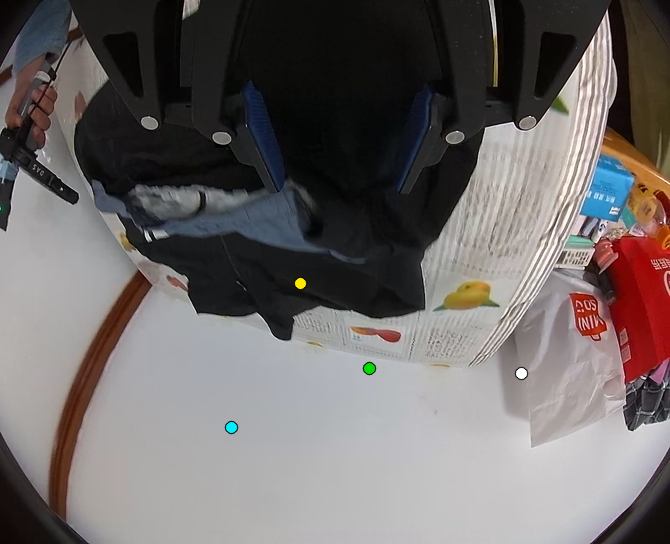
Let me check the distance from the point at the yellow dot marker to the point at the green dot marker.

24.0 cm.

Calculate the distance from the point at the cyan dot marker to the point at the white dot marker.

56.3 cm.

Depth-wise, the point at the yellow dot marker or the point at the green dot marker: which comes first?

The point at the yellow dot marker.

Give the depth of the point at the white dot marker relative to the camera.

35.7 cm.

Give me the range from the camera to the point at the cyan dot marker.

37.9 cm.

